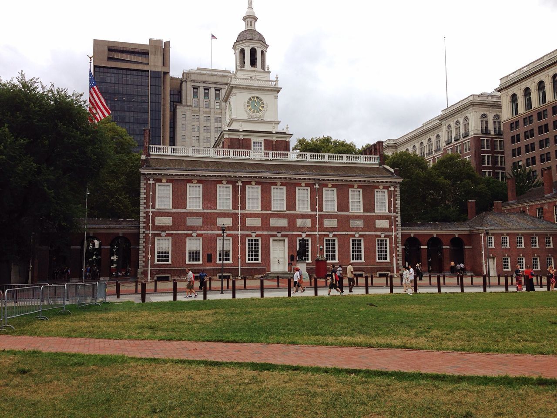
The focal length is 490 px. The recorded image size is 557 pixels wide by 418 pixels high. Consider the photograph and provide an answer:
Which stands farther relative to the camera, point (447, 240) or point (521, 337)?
point (447, 240)

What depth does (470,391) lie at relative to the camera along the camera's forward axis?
739 centimetres

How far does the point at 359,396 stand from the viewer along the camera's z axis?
23.6 feet

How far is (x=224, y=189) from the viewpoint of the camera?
4088 centimetres

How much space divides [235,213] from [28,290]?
25777 millimetres

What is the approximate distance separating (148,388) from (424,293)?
19.3 metres

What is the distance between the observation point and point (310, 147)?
219 feet

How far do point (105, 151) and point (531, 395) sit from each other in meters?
31.1

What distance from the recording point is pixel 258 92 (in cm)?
5150

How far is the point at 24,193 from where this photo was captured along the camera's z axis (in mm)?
31250

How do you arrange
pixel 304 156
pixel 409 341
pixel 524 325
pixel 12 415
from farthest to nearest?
pixel 304 156 > pixel 524 325 > pixel 409 341 > pixel 12 415

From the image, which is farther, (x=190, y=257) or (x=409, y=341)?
(x=190, y=257)

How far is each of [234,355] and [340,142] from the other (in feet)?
198

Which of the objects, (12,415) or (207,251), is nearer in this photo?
(12,415)

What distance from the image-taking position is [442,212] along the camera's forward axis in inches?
2290

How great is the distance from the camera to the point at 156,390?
7512mm

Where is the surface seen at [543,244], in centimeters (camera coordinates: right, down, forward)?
(2593, 347, 4819)

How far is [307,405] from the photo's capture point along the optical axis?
268 inches

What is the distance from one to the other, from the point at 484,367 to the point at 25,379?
7.96 meters

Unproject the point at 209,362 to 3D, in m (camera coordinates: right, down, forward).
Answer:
(-1.30, 2.91, 9.35)

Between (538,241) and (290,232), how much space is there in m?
25.3

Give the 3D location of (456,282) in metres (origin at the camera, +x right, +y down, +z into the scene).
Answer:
(12.78, 5.26, 35.34)

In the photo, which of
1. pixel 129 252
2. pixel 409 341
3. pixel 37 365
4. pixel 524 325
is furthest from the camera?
pixel 129 252
